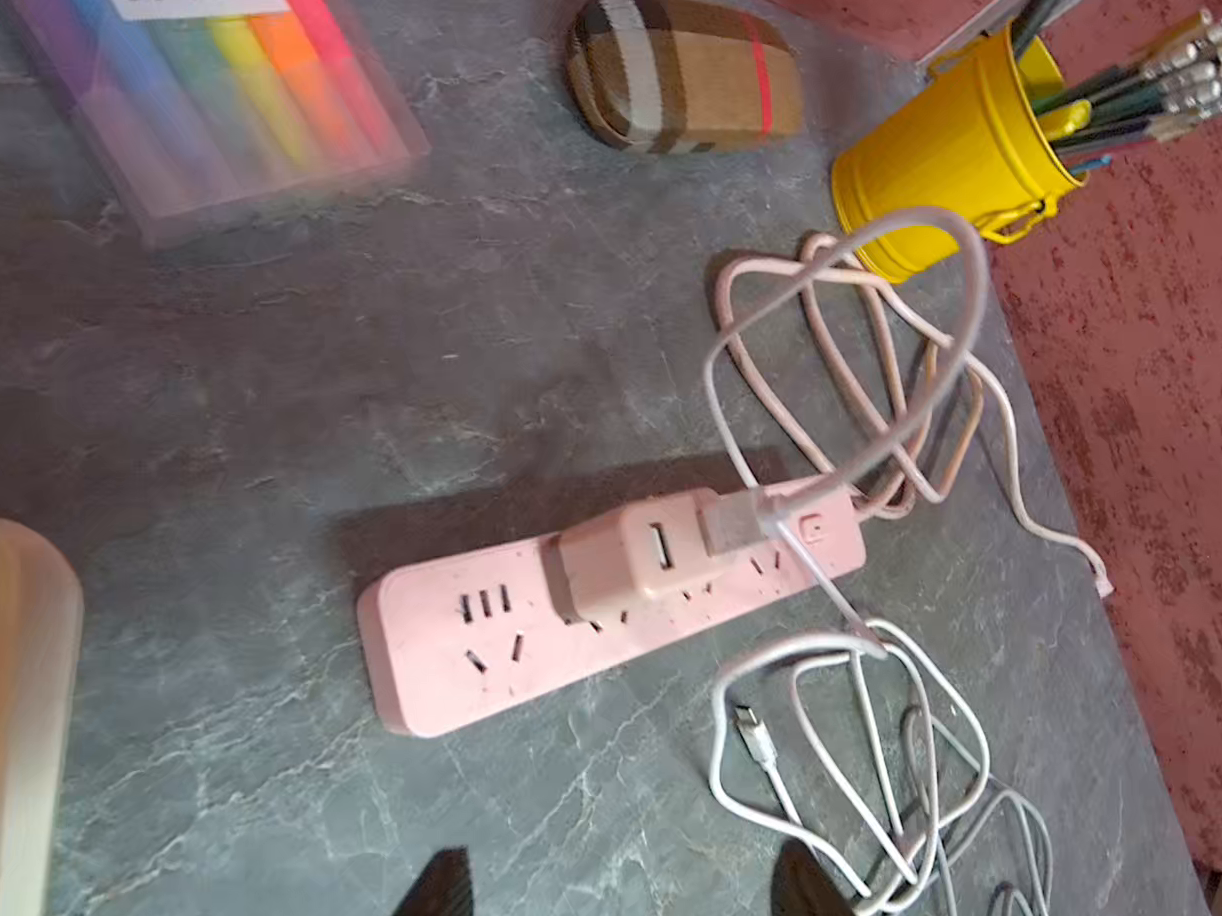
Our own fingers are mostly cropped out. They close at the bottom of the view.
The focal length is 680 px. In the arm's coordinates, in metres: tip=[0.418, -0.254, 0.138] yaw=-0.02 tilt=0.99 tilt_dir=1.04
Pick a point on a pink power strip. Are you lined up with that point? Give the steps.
Pink power strip: at (471, 643)
Spot straight below the gripper: (354, 820)
Error right in the picture ≈ 0.018 m
Error up in the picture ≈ 0.044 m
Picture right, in the arm's axes = (cos(yaw), sin(yaw)) = (cos(-0.02), sin(-0.02)) = (1.000, -0.020)
Picture up, in the arm's axes = (-sin(yaw), cos(yaw)) = (0.020, 1.000)
Move = error right × picture right + error up × picture up = 0.018 × (1.000, -0.020) + 0.044 × (0.020, 1.000) = (0.019, 0.044) m
Target = tip + move = (0.418, -0.254) + (0.019, 0.044) = (0.437, -0.210) m
Length of the move = √(0.019² + 0.044²) = 0.048 m
Lined up (within 0.02 m)? 0.048 ≥ 0.02, so no
